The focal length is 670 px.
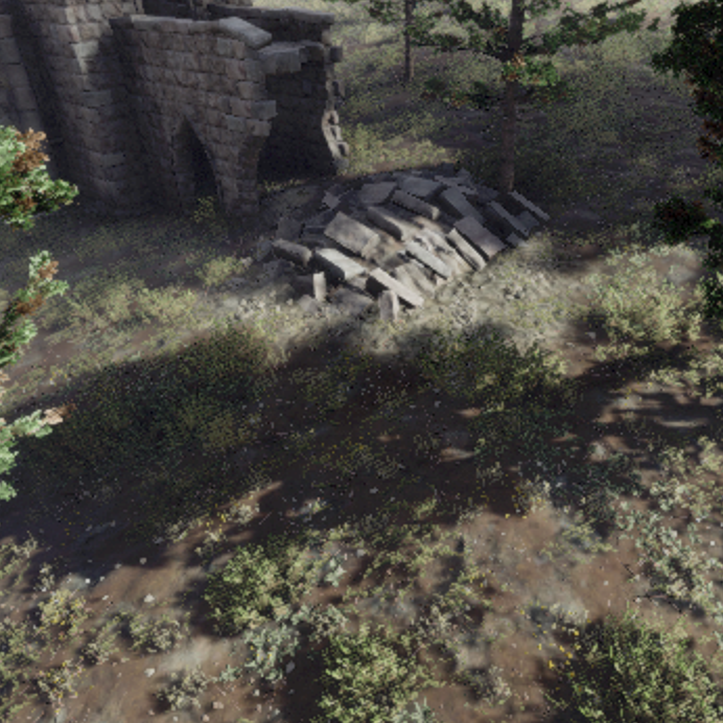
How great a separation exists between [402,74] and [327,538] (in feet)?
66.8

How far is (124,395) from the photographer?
1334cm

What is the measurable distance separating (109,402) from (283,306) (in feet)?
13.5

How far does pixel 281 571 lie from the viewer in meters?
9.04

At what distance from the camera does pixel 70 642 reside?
902cm

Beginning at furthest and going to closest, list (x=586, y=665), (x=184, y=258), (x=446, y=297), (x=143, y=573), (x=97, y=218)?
(x=97, y=218) > (x=184, y=258) > (x=446, y=297) > (x=143, y=573) > (x=586, y=665)

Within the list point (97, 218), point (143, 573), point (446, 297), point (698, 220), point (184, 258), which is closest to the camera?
point (698, 220)

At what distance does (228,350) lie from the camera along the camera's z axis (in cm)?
1371

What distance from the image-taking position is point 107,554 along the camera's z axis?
1019 cm

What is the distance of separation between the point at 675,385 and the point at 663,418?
0.87 meters

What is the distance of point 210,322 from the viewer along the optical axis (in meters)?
14.7

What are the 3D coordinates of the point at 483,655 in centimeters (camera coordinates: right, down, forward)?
(144, 341, 773)

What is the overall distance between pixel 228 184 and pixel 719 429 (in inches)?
520

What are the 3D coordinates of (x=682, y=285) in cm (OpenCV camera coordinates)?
(630, -150, 1271)

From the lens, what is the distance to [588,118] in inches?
784

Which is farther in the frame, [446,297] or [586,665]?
[446,297]

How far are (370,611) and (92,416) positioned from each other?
7190 mm

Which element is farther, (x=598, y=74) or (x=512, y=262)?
(x=598, y=74)

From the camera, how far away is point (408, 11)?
22946 mm

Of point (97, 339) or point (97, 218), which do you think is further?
point (97, 218)

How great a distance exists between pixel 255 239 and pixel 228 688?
38.3 feet

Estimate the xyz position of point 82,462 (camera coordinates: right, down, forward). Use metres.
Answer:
(-4.79, 1.75, 11.91)

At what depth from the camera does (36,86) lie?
20.1 m
